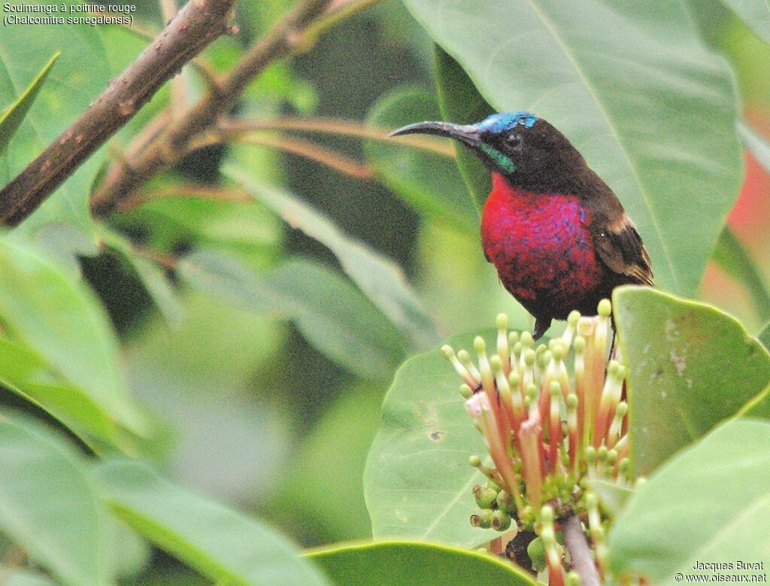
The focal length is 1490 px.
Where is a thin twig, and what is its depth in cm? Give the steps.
Pixel: (337, 130)
Opposite edges: (223, 121), (450, 144)
Span in pixels = √((450 - 223)² + (144 - 121)²) = 228 px
Real span ≈ 8.0 cm
Depth = focal length · real span / span in pixels = 1490 · 8.0 / 228 = 52.3 cm
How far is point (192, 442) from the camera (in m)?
0.633
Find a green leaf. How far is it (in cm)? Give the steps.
Pixel: (307, 307)
Opposite edges: (188, 256), (402, 352)
Span in pixels = √((402 - 188)² + (352 - 256)²) = 235 px
Real span ≈ 8.4 cm
Depth = focal length · real span / span in pixels = 1490 · 8.4 / 235 = 53.3 cm
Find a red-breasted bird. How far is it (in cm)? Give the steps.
Pixel: (548, 218)
Opposite edges: (481, 121), (604, 296)
Span in pixels = √((604 - 481)² + (296 - 121)²) = 214 px
Real span ≈ 7.2 cm
Depth = focal length · real span / span in pixels = 1490 · 7.2 / 214 = 50.1 cm
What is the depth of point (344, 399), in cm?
66.5
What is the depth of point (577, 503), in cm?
35.2
